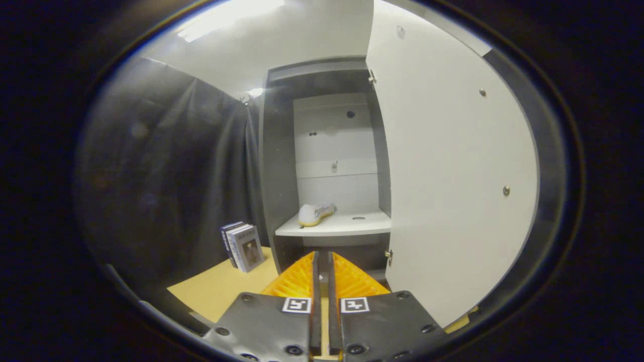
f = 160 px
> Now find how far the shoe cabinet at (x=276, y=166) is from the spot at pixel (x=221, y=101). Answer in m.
Approximately 0.796 m.
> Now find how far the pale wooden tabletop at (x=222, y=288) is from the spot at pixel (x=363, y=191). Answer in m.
Approximately 0.781 m.
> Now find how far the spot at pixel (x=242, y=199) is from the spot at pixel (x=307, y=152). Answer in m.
Approximately 0.525 m.
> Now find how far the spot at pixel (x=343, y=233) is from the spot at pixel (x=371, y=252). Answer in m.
Approximately 0.270 m.
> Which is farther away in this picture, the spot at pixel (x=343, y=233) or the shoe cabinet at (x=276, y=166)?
The shoe cabinet at (x=276, y=166).
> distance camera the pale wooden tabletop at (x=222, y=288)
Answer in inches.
Approximately 17.8 in.
